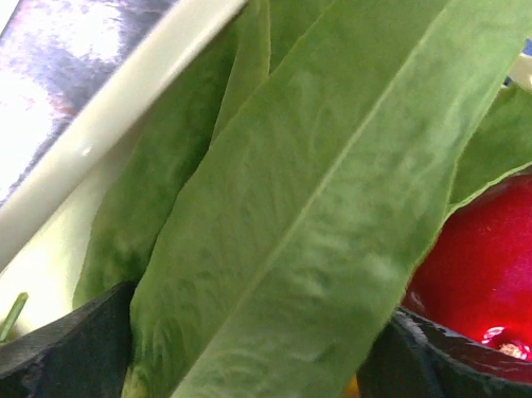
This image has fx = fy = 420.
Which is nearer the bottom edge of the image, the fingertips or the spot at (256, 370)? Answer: the spot at (256, 370)
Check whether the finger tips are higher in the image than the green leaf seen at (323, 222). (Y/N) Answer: N
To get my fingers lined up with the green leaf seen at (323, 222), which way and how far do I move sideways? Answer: right by 1.8 cm
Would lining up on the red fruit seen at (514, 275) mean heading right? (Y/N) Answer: Y
